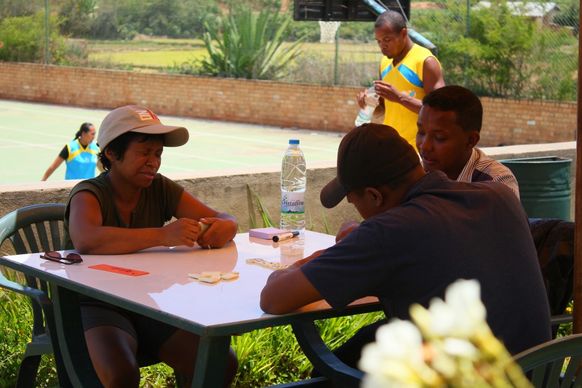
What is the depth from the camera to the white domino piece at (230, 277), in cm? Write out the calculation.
Opposite edges: (220, 278), (239, 275)
Physical size parallel to the image plane ~ 6.7 cm
Apparent size = sqrt((239 - 220)**2 + (278 - 275)**2) = 19 px
Focal length ~ 750 px
Depth = focal length * physical size / apparent size = 750 * 6.7 / 19 = 264.5 cm
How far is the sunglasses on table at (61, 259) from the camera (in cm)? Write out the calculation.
Opposite edges: (39, 255), (82, 260)
Physical size parallel to the image plane ~ 16.7 cm
Apparent size = sqrt((82 - 39)**2 + (260 - 255)**2) = 43 px
Depth = focal length * physical size / apparent size = 750 * 16.7 / 43 = 291.3 cm
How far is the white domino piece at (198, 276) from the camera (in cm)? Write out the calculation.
Opposite edges: (187, 276), (209, 276)
Physical size parallel to the image plane ~ 7.7 cm
Apparent size = 209 - 187 = 22 px
Depth = focal length * physical size / apparent size = 750 * 7.7 / 22 = 262.5 cm
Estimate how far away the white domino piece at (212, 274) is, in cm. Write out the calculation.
Opposite edges: (201, 273), (221, 273)
Physical size parallel to the image plane ~ 7.3 cm
Apparent size = 221 - 201 = 20 px
Depth = focal length * physical size / apparent size = 750 * 7.3 / 20 = 273.8 cm
